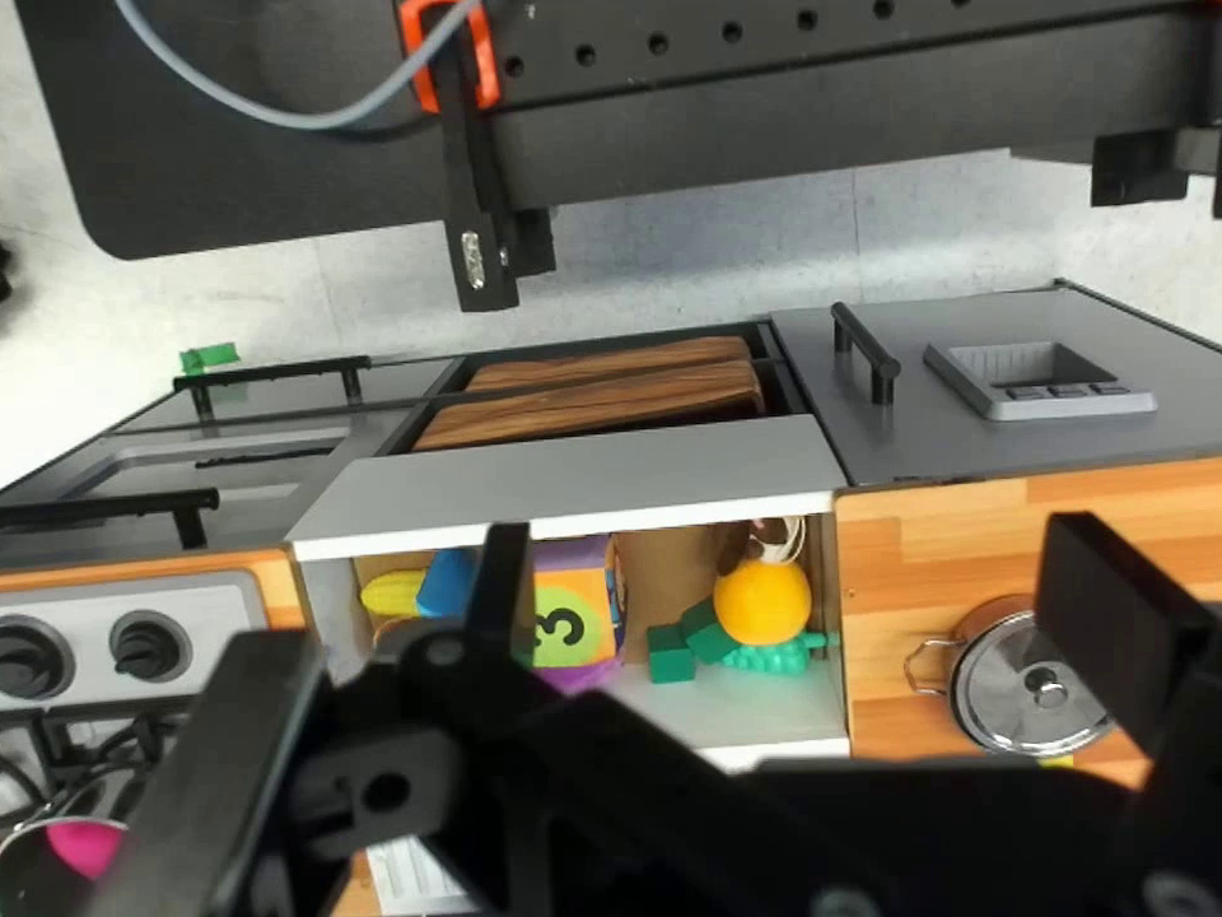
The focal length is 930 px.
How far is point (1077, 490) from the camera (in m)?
0.509
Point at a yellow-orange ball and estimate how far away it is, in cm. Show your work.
Pixel: (761, 596)
Edge pixels: (714, 602), (811, 602)
Size in the image = 811 - 714 = 97 px
Physical size ≈ 6.5 cm
Distance from the camera = focal length × physical size / size in the image = 930 × 6.5 / 97 = 62.3 cm
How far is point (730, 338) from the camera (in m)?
0.980
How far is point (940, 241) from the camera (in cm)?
100.0
